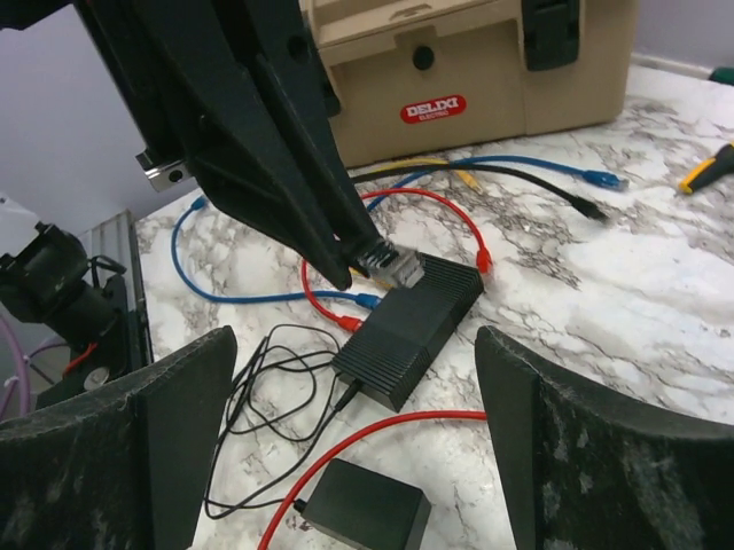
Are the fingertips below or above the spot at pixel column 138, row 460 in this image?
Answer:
In the image, the fingertips are above the spot at pixel column 138, row 460.
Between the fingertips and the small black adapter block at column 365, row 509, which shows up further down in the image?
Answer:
In the image, the small black adapter block at column 365, row 509 appears further down.
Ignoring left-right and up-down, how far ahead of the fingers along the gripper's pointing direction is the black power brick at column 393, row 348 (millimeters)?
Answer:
Around 111 millimeters to go.
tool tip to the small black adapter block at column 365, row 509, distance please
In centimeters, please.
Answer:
approx 18.3 centimeters
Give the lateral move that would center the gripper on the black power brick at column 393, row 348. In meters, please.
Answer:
0.025 meters to the right.
